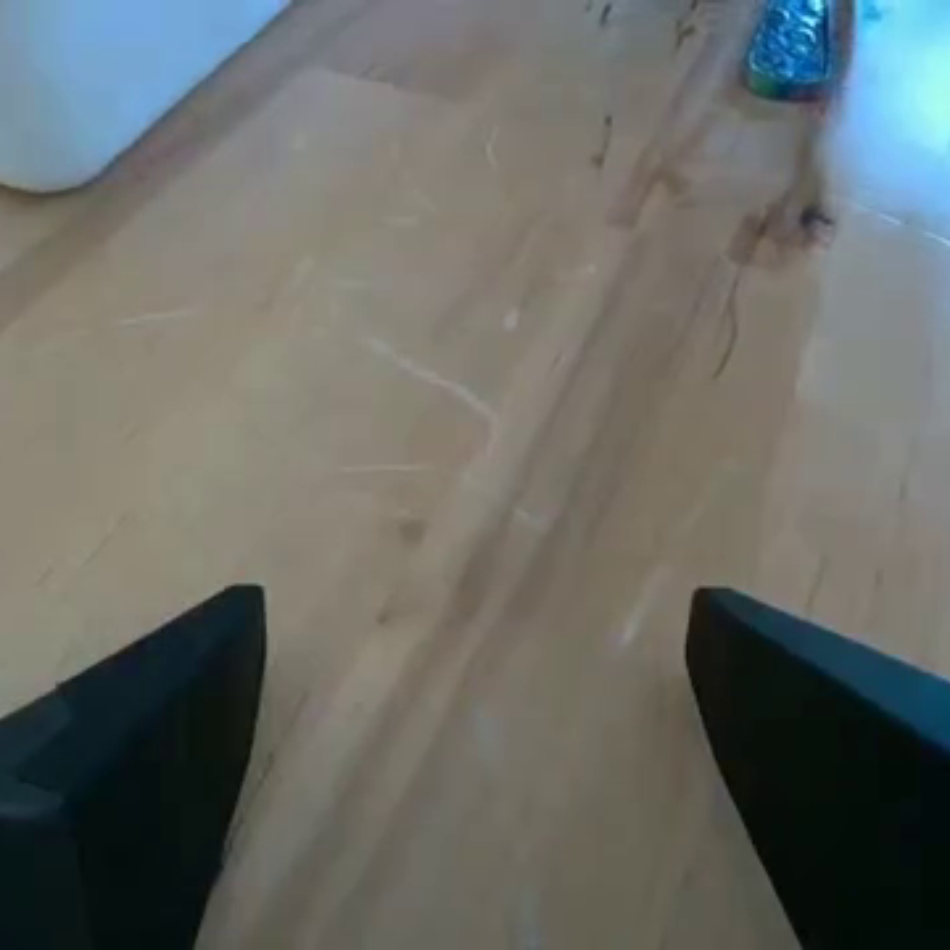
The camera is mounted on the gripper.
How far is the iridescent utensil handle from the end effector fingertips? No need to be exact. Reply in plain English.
The iridescent utensil handle sits 188 millimeters from the gripper's fingertips.
